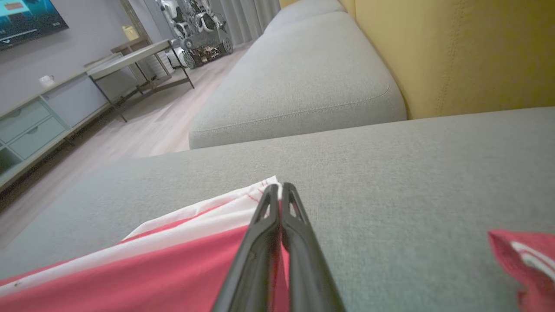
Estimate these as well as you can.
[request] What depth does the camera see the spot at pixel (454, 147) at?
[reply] Roughly 230 mm
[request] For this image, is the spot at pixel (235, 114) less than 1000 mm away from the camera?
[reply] Yes
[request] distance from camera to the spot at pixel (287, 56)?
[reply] Roughly 699 mm
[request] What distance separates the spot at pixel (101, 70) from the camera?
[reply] Roughly 1702 mm
